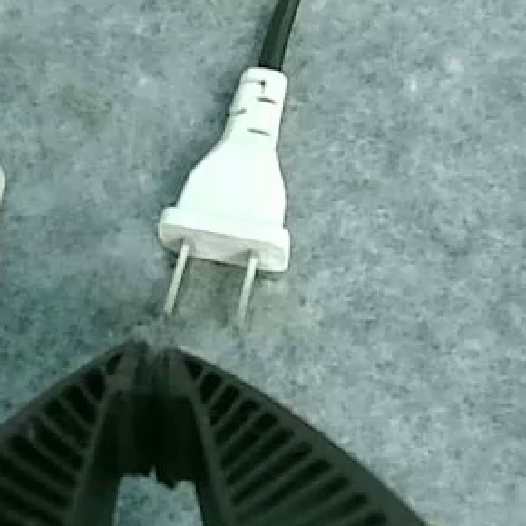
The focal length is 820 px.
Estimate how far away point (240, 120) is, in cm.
15.6
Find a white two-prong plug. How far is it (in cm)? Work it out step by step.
Location: (229, 214)
Edges: (179, 198), (286, 195)
Apparent size = √((286 − 179)² + (198 − 195)²) = 107 px
Physical size ≈ 2.0 cm
Depth = focal length × physical size ÷ apparent size = 820 × 2.0 ÷ 107 = 15.3 cm
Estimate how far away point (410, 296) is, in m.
0.154
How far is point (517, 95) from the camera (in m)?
0.168
